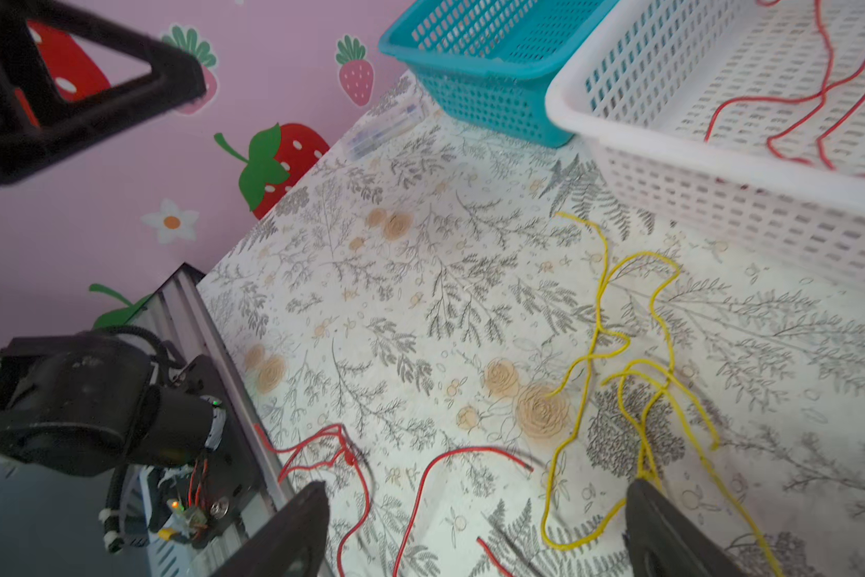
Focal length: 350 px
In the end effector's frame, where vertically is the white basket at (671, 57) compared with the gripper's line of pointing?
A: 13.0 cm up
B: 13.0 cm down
A: 13.0 cm up
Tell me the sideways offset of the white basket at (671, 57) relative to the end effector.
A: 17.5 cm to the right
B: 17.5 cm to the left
A: 17.5 cm to the right
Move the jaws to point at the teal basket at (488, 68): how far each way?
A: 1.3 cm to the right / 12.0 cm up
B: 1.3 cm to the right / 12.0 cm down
A: 1.3 cm to the right / 12.0 cm up
